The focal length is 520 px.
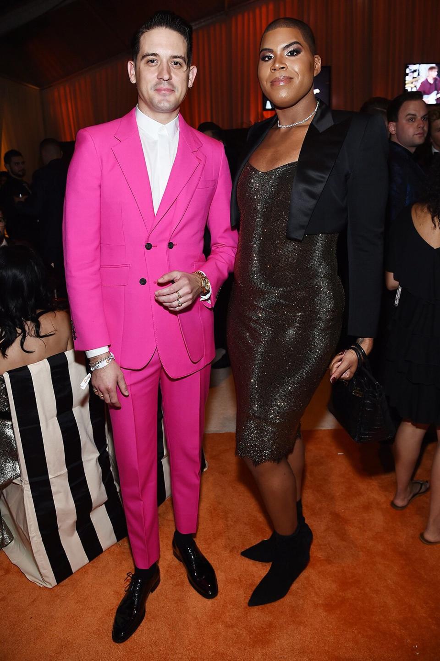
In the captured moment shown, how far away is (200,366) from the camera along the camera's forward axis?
1820 millimetres

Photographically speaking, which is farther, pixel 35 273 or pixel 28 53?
pixel 28 53

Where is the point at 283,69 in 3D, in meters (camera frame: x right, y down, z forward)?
(0.20, -0.80, 1.59)

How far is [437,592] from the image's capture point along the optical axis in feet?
6.49

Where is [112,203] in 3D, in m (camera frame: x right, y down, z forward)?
(-0.33, -0.39, 1.59)

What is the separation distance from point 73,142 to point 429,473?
9.97m

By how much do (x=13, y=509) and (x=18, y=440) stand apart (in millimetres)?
384

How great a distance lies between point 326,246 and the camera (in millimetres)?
1668

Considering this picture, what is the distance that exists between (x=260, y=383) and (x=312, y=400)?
80.8 inches

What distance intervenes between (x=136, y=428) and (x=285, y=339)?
597 millimetres

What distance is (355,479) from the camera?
107 inches

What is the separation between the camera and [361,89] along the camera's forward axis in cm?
1087

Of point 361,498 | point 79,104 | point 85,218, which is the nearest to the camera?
point 85,218

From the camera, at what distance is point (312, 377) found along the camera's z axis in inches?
70.9

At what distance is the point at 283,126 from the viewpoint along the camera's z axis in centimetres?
175

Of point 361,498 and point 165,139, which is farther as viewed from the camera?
point 361,498

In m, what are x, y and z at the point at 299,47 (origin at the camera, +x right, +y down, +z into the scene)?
(0.24, -0.87, 1.60)

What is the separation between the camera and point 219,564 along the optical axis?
2.17 meters

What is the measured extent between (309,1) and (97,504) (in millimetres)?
11541

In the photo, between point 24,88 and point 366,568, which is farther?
point 24,88

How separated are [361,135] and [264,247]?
447mm

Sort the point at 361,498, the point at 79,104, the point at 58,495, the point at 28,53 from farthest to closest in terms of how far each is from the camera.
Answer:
the point at 79,104 > the point at 28,53 > the point at 361,498 > the point at 58,495

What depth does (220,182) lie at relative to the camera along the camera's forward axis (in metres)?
1.84
